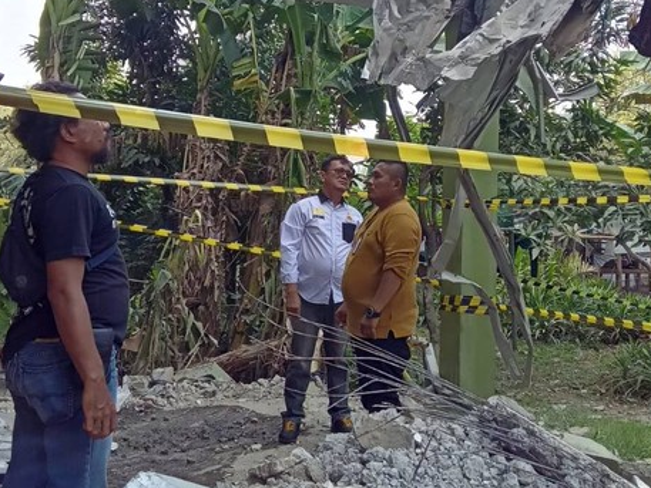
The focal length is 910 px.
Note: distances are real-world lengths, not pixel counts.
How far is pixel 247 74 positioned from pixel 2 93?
19.5 ft

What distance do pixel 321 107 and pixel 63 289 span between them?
6.14m

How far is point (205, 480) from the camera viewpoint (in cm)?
453

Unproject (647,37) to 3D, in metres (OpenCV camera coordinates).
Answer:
(1.50, -0.96, 4.17)

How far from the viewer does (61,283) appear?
2.43 m

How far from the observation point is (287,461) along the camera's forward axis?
409 cm

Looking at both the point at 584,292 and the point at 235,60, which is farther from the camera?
the point at 584,292

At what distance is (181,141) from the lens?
8.90m

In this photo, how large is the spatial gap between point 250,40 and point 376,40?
4.21 m

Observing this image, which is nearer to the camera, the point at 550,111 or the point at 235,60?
the point at 235,60

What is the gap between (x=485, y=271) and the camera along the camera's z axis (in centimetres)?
570

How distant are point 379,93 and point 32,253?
6.05m

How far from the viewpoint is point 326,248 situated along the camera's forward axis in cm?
523

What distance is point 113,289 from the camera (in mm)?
2632

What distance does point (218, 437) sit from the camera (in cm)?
556

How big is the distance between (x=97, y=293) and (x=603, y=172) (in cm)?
186

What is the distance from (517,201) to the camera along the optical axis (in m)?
5.82

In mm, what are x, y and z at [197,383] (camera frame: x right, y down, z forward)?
(-987, 1077, 7142)

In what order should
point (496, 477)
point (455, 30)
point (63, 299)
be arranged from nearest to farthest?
point (63, 299) < point (496, 477) < point (455, 30)

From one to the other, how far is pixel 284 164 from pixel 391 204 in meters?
3.16

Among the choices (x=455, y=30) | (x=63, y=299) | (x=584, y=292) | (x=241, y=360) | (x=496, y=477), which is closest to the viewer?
(x=63, y=299)

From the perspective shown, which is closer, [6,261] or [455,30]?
[6,261]

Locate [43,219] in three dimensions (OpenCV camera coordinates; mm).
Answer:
(-754, -65, 2487)
